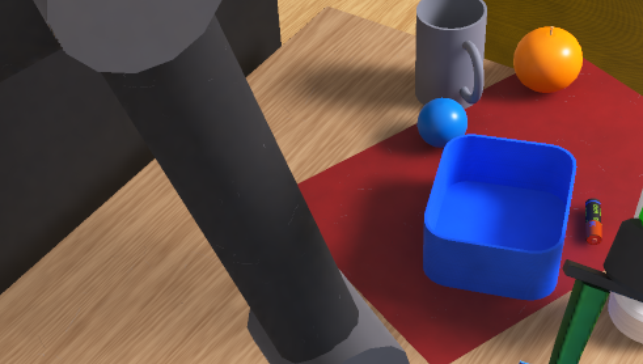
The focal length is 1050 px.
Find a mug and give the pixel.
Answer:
[451, 50]

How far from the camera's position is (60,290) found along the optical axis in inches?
39.76

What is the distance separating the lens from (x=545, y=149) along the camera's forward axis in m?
1.035

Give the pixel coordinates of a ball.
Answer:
(441, 122)

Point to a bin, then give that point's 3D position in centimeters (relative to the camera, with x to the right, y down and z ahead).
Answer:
[500, 212], at (17.6, 3.1, 105.3)

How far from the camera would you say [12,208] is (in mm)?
1111

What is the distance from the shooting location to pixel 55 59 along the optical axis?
1087 millimetres

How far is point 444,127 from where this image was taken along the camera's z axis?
3.594ft

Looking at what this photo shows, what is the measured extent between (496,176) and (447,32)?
6.22 inches

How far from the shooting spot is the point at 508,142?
3.413 ft

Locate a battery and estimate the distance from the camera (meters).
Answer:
[593, 221], 1.022 meters

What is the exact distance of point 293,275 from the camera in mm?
605

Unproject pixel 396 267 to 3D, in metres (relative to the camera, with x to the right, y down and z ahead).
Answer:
(0.071, 0.082, 1.010)

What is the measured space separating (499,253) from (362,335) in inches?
11.76

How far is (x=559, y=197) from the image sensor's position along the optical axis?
1062mm

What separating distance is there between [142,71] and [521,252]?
54.0 cm

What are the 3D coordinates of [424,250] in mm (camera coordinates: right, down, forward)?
(96, 64, 985)
